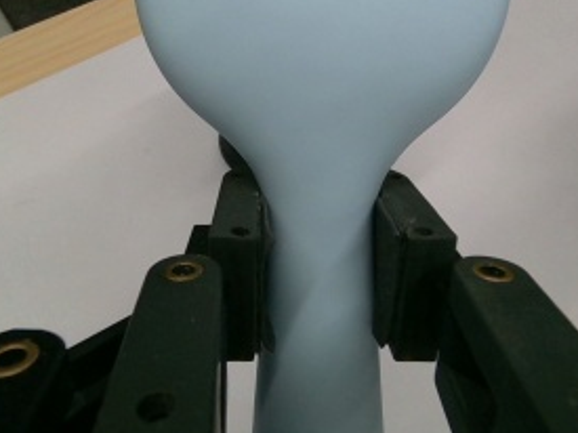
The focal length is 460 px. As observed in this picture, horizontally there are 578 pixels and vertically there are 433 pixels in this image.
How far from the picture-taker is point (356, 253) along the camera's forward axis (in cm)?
9.5

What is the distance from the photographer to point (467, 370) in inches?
2.88

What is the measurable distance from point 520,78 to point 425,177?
5.29 inches

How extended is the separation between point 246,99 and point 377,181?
1.22 inches

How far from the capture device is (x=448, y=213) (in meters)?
0.291

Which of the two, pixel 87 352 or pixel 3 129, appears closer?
pixel 87 352

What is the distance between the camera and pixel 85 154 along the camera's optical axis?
306 millimetres

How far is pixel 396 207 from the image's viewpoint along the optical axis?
9.1cm

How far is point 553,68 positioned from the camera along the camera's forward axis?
365mm

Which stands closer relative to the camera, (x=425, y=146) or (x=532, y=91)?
(x=425, y=146)

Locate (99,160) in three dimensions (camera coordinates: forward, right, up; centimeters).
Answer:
(30.3, -12.7, 3.8)

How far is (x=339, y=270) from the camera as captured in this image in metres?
0.094

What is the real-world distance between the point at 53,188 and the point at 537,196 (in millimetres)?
315

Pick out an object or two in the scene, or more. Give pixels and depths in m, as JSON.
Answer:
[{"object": "hairbrush", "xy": [320, 110], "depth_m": 0.082}]

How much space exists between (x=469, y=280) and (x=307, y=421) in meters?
0.040

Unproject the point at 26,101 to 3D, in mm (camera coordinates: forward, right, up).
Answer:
(329, -193, 85)

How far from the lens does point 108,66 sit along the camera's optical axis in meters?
0.350

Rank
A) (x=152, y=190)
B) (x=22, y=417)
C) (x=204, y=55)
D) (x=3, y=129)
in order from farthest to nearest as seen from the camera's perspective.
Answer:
(x=3, y=129), (x=152, y=190), (x=204, y=55), (x=22, y=417)
